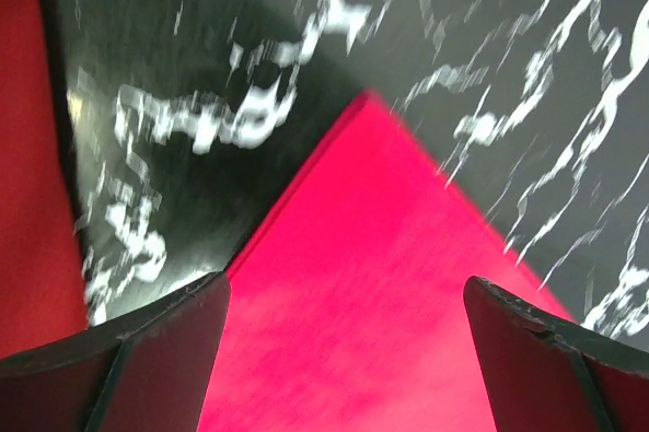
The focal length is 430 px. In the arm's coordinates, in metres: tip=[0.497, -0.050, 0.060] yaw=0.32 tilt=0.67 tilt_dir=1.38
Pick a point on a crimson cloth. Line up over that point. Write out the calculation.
Crimson cloth: pixel (346, 385)
Spot straight below the gripper: (308, 245)
Offset right in the image ~ 0.018 m
Offset up in the image ~ -0.078 m
Image right, in the arm's axes = (cos(yaw), sin(yaw)) = (cos(0.32), sin(0.32)) = (0.949, 0.315)
Image up, in the arm's axes = (-sin(yaw), cos(yaw)) = (-0.315, 0.949)
Move = offset right * image right + offset up * image up = 0.018 * (0.949, 0.315) + (-0.078) * (-0.315, 0.949) = (0.042, -0.068) m
Goal = tip + move = (0.497, -0.050) + (0.042, -0.068) = (0.539, -0.118) m
Length of the move = sqrt(0.042**2 + (-0.068)**2) = 0.080 m
Lined up already (within 0.02 m)? 0.080 >= 0.02, so no
